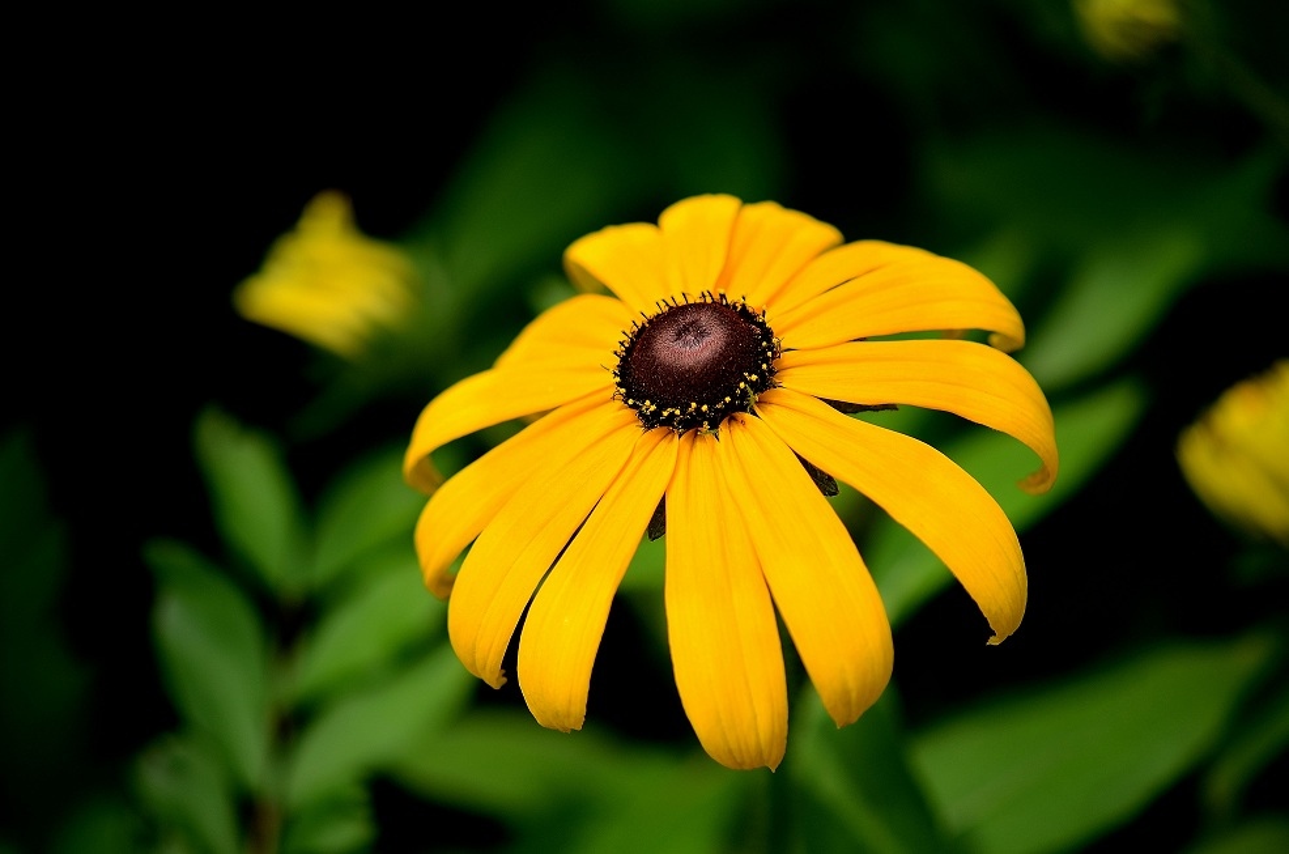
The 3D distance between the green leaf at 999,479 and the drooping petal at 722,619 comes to 0.06 m.
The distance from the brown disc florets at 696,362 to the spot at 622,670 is 0.11 m.
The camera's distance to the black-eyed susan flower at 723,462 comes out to 0.16 m.
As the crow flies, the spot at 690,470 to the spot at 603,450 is 0.01 m.
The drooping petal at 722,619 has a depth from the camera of 0.15 m.
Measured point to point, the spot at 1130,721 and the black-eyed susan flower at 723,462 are 0.08 m apart.
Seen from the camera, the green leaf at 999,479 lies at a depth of 0.20 m.
